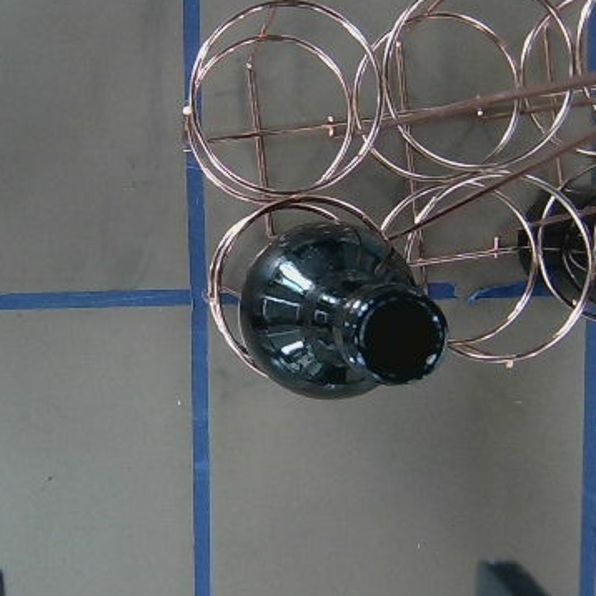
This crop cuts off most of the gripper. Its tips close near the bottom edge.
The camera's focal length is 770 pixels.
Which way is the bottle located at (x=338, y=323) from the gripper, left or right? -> right
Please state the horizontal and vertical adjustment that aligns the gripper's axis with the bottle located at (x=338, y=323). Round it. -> 4 centimeters right, 4 centimeters up
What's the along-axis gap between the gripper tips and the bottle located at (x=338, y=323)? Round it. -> 7 centimeters
